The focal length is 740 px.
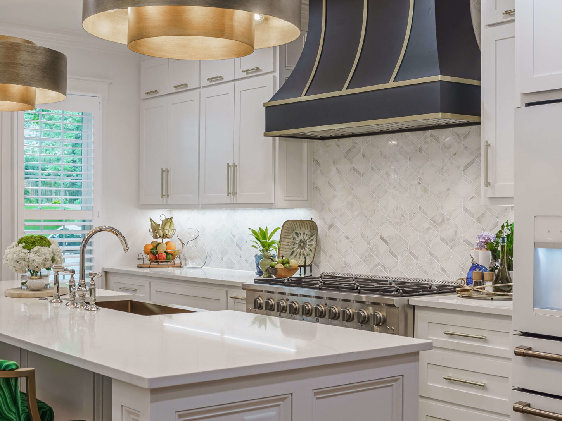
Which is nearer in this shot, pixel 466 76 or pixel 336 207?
pixel 466 76

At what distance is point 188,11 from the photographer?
2253 millimetres

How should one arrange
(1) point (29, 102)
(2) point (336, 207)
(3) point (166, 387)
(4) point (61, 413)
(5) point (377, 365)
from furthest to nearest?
1. (2) point (336, 207)
2. (1) point (29, 102)
3. (4) point (61, 413)
4. (5) point (377, 365)
5. (3) point (166, 387)

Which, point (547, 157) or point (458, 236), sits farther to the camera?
point (458, 236)

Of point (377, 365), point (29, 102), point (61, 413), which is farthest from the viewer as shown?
point (29, 102)

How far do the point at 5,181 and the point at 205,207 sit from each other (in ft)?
5.20

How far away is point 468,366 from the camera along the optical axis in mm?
3461

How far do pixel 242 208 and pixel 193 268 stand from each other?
2.66 ft

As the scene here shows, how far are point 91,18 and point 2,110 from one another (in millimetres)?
1916

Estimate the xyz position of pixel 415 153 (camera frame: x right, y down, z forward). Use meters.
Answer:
(0.81, -0.34, 4.51)

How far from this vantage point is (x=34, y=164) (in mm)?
5763

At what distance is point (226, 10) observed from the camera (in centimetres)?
224

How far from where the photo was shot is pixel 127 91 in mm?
6273

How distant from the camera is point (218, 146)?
5368 millimetres

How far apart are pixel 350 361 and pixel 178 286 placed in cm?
319

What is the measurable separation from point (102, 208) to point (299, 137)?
2.04m

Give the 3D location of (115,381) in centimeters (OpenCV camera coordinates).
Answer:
(-42, 44, 185)

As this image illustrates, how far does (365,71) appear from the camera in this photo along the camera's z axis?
420 centimetres

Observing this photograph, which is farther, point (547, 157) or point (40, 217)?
point (40, 217)

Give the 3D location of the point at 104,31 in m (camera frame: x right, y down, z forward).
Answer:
(-0.58, -0.59, 2.41)

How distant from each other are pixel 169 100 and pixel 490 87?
2913mm

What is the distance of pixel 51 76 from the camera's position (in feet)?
11.1

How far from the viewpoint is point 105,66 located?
6140mm
